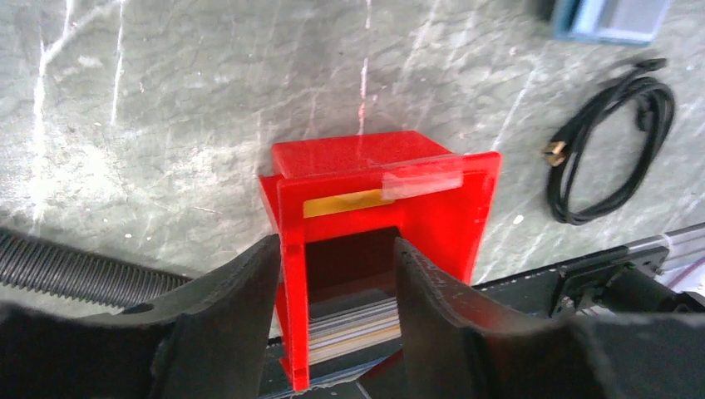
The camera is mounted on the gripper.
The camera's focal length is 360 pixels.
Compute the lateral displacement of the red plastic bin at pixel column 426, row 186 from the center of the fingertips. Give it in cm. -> 4.3 centimetres to the right
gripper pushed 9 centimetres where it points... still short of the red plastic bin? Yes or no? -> no
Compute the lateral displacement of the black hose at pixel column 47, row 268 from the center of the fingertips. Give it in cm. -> 15.7 centimetres to the left
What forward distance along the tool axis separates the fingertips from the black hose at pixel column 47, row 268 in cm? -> 1.0 centimetres
